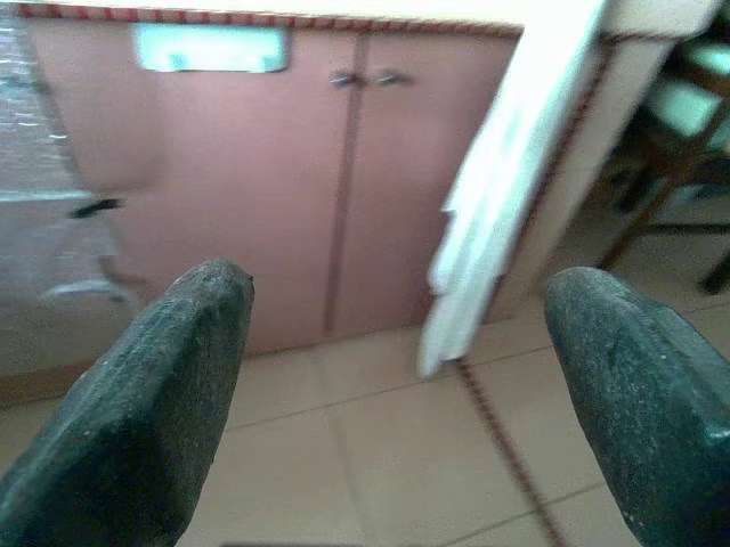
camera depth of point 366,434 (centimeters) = 84.8
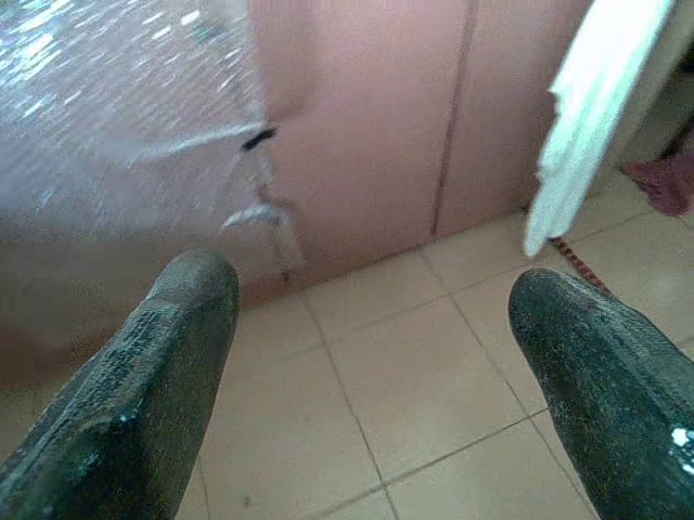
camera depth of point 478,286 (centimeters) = 95.5
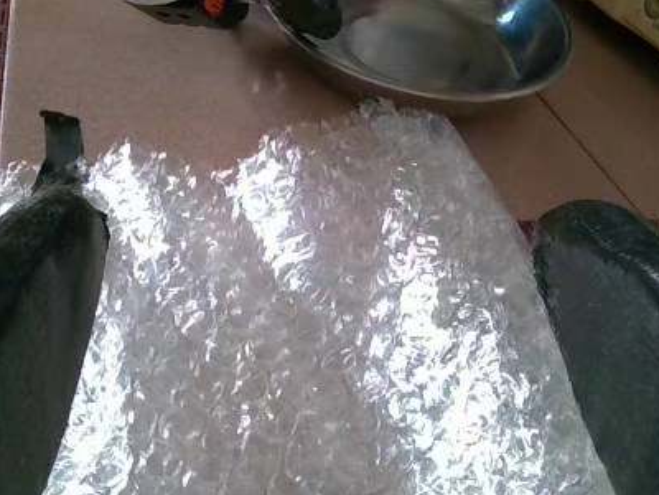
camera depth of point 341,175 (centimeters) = 22.6
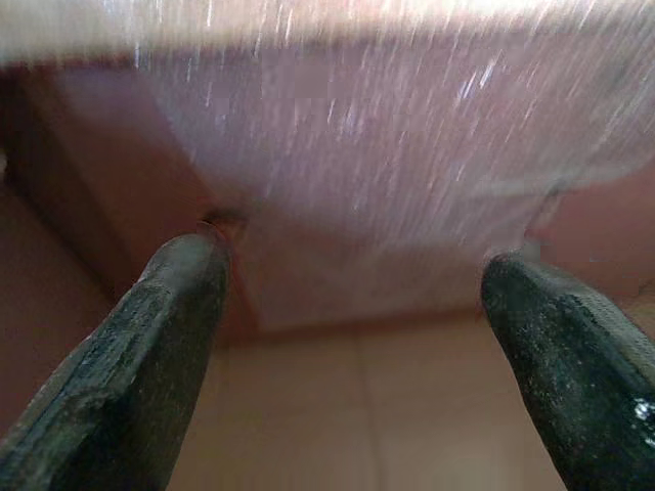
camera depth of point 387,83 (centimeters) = 34.3
